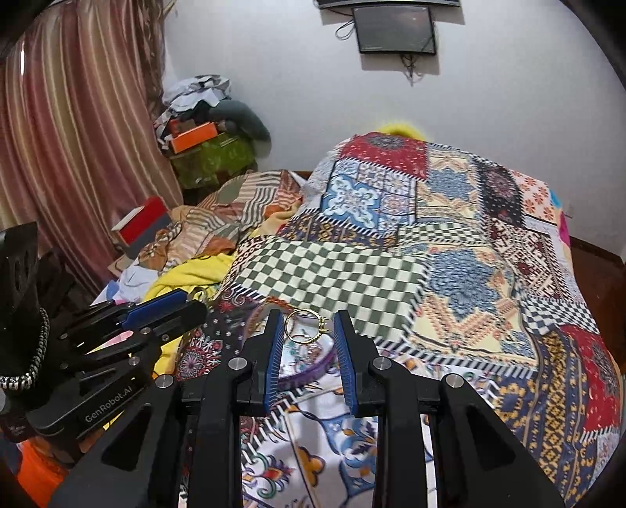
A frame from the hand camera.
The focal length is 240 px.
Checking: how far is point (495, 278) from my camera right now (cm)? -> Close to 27.8cm.
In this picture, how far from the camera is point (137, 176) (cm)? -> Its depth is about 131.2cm.
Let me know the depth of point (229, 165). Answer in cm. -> Looks like 142.8cm.
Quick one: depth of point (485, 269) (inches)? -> 10.7in.
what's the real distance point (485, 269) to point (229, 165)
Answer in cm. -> It comes to 150.6cm.
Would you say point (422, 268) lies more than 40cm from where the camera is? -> no
